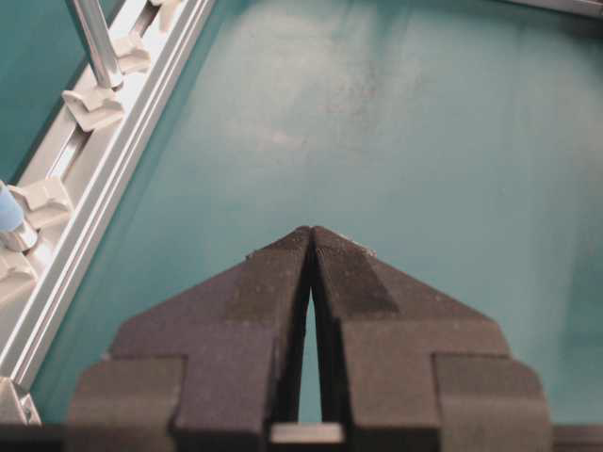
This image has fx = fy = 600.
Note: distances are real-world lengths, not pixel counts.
distance between the point at <550, 144> and the point at <547, 127>	10mm.
distance camera to the point at <148, 177>	272mm.
depth reading for the point at <550, 144>	285mm.
camera proximity the point at <561, 247> vs the point at <546, 23>	The point at <561, 247>.
the point at <60, 396> to the point at <148, 177> dist	101mm.
